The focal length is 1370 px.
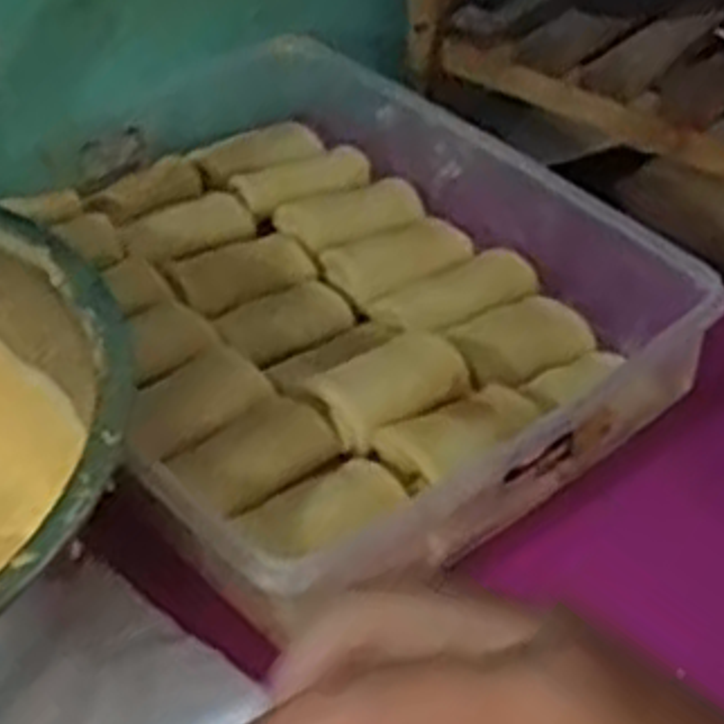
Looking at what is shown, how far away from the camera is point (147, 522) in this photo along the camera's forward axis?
605mm

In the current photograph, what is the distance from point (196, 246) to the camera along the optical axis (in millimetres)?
768

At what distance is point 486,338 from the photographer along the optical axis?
685 millimetres

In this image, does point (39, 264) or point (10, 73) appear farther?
point (10, 73)

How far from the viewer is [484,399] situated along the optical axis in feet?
2.098

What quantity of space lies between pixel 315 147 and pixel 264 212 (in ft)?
0.239

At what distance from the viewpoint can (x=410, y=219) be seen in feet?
2.633

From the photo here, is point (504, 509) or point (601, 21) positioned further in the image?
point (601, 21)

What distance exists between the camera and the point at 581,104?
2.918ft

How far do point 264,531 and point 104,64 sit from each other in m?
0.352

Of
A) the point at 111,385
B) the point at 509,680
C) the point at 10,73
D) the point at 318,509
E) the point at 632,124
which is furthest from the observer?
the point at 632,124

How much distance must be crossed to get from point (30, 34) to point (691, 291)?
0.389 meters

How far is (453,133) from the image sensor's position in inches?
30.87

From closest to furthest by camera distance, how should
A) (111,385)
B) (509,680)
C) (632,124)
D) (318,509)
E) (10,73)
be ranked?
1. (509,680)
2. (111,385)
3. (318,509)
4. (10,73)
5. (632,124)

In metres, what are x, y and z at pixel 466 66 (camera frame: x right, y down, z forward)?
(0.073, -0.208, 0.956)

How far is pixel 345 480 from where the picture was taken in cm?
58.9

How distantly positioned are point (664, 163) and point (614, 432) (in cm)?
30.6

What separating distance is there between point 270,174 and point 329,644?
0.532 metres

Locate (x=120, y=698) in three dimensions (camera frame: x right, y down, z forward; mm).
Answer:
(-97, 135, 558)

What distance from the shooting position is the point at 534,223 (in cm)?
76.9

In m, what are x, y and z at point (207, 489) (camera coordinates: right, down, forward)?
(-0.066, 0.055, 0.595)

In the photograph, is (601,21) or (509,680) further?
(601,21)

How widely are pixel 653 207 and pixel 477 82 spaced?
0.506 feet
